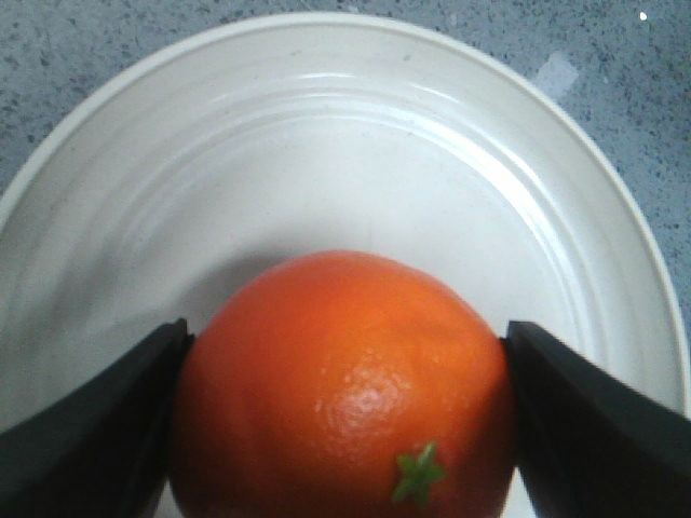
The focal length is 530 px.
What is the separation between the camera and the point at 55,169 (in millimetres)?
124

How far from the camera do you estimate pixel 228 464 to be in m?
0.087

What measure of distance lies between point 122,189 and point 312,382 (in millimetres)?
85

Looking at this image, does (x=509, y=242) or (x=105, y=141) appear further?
(x=509, y=242)

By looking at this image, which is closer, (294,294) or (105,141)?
(294,294)

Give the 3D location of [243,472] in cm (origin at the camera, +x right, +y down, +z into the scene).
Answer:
(-1.6, 3.8, 8.5)

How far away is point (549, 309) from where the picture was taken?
0.181 metres

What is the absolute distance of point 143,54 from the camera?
16.3 centimetres

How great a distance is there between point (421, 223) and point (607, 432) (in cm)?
10.6

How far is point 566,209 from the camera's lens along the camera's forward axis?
0.182 meters

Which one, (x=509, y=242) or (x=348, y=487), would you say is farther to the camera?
(x=509, y=242)

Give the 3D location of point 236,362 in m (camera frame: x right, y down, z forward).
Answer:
(-0.019, 0.022, 0.092)

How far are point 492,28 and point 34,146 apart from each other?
0.545 feet

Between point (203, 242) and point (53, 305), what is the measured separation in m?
0.041

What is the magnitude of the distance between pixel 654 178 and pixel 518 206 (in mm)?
74

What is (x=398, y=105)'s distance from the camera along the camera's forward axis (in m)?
0.175

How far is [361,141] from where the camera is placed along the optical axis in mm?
173

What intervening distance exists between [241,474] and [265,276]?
0.123ft

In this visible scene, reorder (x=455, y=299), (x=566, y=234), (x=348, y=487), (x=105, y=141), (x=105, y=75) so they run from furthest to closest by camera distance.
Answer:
(x=566, y=234), (x=105, y=75), (x=105, y=141), (x=455, y=299), (x=348, y=487)

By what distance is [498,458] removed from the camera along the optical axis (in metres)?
0.095

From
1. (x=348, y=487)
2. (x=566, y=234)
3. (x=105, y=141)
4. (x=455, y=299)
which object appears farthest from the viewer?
(x=566, y=234)

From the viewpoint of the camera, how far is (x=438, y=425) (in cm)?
8.7

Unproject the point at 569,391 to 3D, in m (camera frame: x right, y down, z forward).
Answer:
(0.035, 0.025, 0.084)
